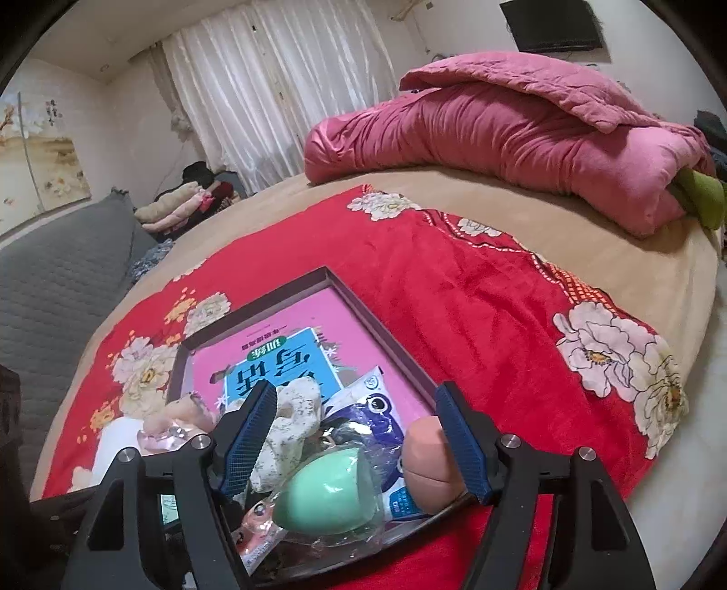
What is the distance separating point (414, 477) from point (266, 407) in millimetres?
75

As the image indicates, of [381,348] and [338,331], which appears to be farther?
[338,331]

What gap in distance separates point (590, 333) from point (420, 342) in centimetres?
15.6

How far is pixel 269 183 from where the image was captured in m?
2.525

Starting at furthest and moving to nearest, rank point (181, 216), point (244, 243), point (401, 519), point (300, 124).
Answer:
point (300, 124), point (181, 216), point (244, 243), point (401, 519)

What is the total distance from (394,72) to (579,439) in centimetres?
350.7

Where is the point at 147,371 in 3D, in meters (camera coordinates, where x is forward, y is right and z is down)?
(0.371, -0.359, 0.103)

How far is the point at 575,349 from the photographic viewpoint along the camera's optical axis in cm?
17.7

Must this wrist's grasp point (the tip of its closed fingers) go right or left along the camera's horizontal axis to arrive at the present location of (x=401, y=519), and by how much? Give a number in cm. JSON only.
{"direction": "right", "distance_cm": 2.3}

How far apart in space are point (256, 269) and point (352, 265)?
0.221 m

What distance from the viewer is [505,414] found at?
16.1 centimetres

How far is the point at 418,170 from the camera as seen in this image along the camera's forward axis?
77.5 centimetres

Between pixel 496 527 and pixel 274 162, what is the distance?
296.7cm

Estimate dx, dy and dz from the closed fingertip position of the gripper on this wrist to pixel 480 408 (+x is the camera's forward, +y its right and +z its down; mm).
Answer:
(42, 82, 30)

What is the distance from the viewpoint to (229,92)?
1.874 m

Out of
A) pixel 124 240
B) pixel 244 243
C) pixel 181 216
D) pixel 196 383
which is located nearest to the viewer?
pixel 196 383

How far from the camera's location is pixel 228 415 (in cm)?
8.8

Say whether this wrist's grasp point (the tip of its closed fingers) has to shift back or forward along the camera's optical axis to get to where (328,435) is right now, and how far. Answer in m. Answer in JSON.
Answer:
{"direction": "forward", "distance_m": 0.029}

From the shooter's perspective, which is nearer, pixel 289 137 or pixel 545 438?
pixel 545 438

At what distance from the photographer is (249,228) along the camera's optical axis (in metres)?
0.842

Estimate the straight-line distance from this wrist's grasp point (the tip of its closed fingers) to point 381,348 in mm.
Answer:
121

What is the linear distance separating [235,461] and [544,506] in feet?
0.531

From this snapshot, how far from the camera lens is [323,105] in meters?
2.269

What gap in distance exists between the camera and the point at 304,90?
2.118 m

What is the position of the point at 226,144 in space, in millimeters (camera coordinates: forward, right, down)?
(2127, -1274, -1596)

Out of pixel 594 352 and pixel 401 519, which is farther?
pixel 594 352

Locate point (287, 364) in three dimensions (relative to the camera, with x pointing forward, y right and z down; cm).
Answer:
(27.0, -7.1, 5.3)
